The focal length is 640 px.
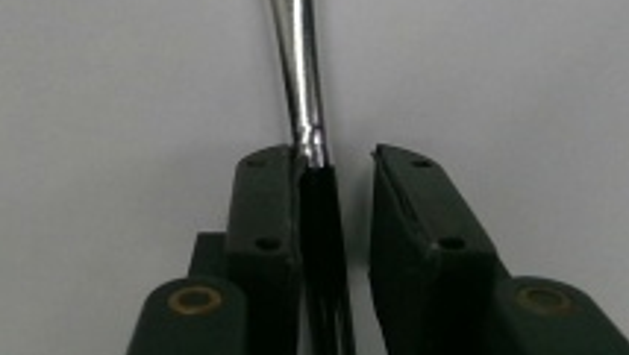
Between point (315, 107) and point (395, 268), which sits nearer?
point (395, 268)

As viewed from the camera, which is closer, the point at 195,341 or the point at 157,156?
the point at 195,341

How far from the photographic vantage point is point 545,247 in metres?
0.11

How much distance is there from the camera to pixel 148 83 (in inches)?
4.25

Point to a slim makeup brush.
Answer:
[292,4]

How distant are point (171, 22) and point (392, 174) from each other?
0.158ft

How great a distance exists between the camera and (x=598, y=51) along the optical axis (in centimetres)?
11.3

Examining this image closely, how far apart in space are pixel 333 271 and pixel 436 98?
37mm

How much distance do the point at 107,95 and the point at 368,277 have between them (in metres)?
0.05

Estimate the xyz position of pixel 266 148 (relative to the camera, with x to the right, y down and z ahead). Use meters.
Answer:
(-0.008, -0.005, 0.105)

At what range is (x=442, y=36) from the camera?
0.365ft

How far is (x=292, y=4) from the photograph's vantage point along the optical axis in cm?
10.8

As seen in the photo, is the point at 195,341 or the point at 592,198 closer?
the point at 195,341

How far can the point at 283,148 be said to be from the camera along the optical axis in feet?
0.33

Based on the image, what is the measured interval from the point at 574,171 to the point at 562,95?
0.01 m

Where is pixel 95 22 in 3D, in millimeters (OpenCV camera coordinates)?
(-38, -27, 107)

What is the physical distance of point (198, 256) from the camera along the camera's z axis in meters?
0.08

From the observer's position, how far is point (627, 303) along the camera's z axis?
0.12 m
